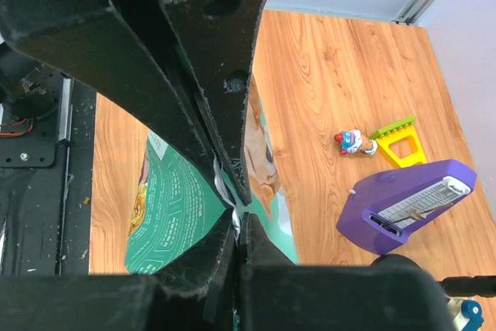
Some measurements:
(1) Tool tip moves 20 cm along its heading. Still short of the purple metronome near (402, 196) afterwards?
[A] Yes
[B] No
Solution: B
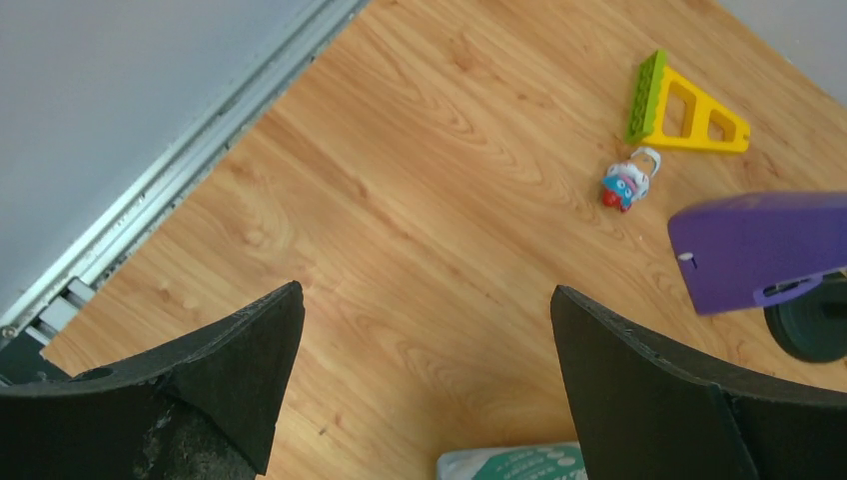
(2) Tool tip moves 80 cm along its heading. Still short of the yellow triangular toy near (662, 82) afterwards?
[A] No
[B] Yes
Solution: A
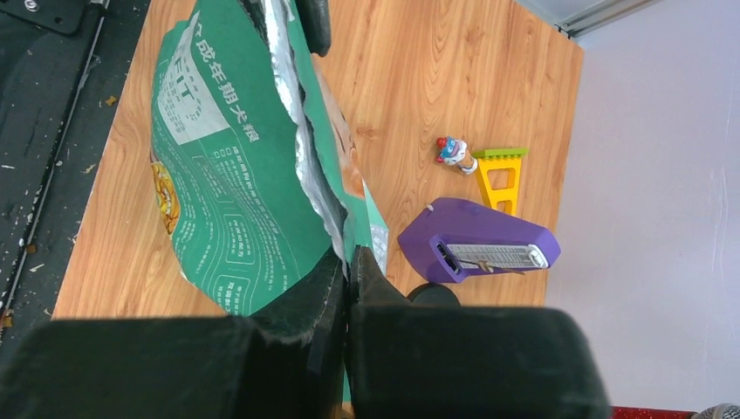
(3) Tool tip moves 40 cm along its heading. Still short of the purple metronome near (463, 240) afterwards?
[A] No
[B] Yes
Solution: A
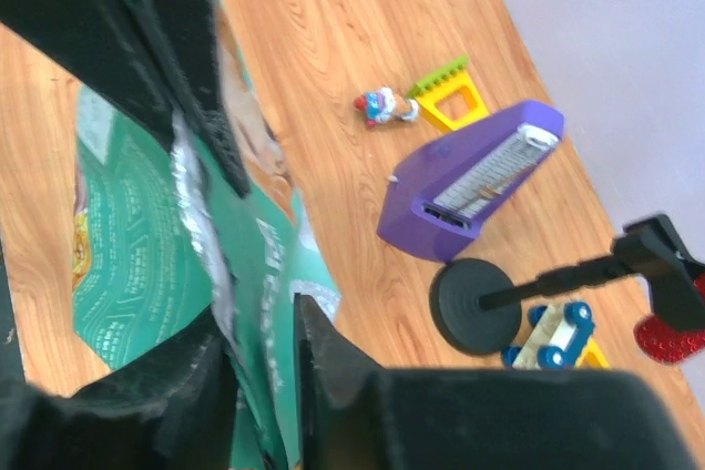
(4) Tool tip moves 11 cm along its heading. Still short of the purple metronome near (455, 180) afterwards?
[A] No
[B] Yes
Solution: B
